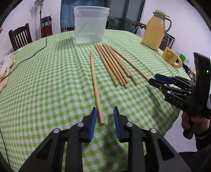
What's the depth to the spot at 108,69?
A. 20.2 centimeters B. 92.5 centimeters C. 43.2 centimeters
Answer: A
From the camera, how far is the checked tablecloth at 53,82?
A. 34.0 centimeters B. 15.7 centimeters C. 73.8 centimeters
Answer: B
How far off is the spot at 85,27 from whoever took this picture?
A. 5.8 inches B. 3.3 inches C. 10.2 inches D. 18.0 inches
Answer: C
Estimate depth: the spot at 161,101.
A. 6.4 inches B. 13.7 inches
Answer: A
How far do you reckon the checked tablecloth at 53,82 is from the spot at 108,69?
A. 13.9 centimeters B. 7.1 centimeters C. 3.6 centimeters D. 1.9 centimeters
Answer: A
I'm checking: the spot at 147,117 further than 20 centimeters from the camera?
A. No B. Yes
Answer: A
